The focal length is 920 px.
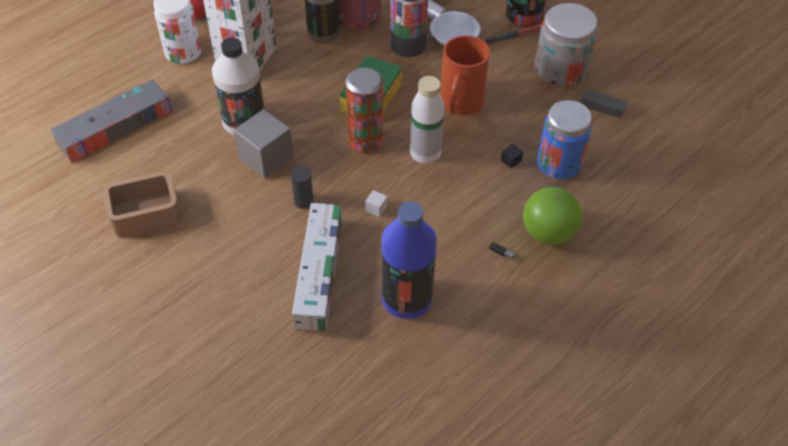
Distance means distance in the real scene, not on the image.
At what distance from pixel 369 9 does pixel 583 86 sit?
1.234 ft

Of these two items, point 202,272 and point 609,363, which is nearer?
point 609,363

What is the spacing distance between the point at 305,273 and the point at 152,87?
434 millimetres

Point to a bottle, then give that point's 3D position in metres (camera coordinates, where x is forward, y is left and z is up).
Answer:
(426, 121), at (1.315, -0.047, 0.146)

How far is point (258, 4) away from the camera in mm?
1422

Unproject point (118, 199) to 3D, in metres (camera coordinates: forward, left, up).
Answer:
(1.323, 0.396, 0.034)

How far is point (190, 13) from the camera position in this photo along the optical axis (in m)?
1.45

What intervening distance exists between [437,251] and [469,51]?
0.34 meters

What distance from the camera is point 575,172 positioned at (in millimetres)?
1362

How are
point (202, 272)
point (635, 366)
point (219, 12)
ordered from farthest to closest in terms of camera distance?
point (219, 12)
point (202, 272)
point (635, 366)

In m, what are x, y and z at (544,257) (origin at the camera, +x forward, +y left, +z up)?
(1.285, -0.210, -0.049)

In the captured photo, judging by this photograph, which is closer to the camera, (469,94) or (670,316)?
(670,316)

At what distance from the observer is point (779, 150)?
141.1 cm

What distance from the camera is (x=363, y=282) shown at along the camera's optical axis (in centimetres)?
125.6

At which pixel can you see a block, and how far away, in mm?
(264, 143), 1322 mm

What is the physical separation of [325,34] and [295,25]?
0.07m

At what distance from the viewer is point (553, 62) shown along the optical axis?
1454 mm

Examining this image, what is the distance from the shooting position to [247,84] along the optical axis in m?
1.34

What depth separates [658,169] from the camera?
1.39m
